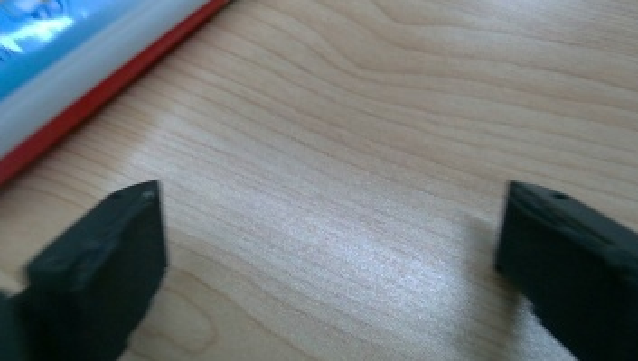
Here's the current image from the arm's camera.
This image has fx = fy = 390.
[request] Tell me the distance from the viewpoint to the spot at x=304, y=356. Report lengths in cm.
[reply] Around 9.6 cm.
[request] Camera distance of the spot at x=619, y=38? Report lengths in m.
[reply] Around 0.138 m.
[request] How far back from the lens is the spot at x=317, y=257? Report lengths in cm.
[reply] Around 10.6 cm.
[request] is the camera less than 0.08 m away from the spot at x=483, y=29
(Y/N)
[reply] N.
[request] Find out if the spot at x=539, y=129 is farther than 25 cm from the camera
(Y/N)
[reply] N.
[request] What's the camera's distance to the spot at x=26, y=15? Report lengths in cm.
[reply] Around 10.0 cm.
